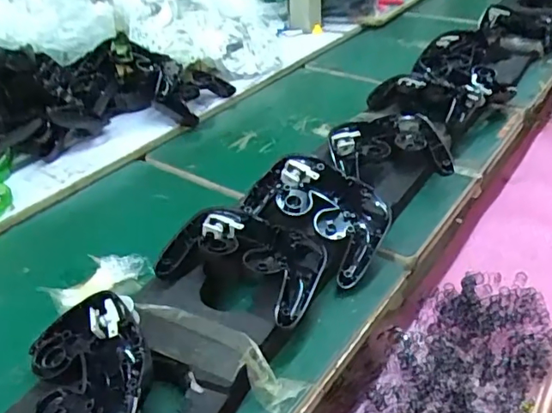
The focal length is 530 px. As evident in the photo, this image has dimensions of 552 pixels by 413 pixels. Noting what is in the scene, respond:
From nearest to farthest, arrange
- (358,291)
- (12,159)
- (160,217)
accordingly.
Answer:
(358,291) → (160,217) → (12,159)

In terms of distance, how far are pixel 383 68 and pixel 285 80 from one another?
0.880ft

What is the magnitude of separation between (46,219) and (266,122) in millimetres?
370

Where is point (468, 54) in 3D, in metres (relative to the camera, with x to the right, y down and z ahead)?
(0.300, -0.238, 0.836)

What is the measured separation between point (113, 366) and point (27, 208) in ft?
1.010

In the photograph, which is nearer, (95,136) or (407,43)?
(95,136)

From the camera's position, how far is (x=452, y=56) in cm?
83.9

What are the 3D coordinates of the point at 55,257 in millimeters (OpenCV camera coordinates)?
(-233, 54, 555)

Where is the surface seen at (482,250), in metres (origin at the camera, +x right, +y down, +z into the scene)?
(0.264, 0.056, 0.685)

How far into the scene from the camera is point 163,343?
1.366 feet

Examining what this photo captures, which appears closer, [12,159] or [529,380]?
[529,380]

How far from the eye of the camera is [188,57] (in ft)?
2.911

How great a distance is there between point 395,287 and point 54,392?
0.312 metres

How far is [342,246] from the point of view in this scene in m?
0.501

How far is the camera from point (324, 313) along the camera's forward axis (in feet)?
1.571

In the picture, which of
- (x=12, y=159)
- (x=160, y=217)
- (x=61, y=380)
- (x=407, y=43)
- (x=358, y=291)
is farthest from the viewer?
(x=407, y=43)

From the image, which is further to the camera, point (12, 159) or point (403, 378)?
point (12, 159)

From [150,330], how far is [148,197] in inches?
9.68

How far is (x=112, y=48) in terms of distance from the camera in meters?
0.854

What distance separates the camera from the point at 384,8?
48.19 inches

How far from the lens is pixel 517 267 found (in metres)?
0.656

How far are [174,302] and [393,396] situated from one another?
22.5cm

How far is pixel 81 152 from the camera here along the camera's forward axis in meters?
0.732
